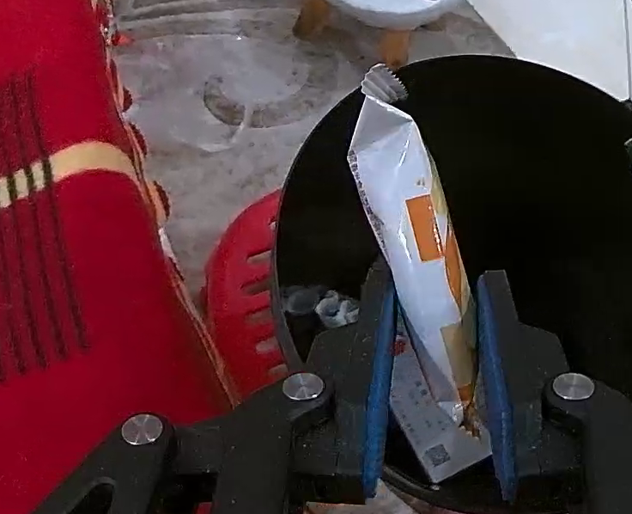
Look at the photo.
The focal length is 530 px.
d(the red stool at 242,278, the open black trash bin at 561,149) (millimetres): 279
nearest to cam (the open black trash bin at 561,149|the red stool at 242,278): open black trash bin
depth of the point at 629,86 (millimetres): 857
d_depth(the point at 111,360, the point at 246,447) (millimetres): 78
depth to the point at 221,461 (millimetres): 76
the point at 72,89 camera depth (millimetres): 185
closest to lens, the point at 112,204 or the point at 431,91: point at 112,204
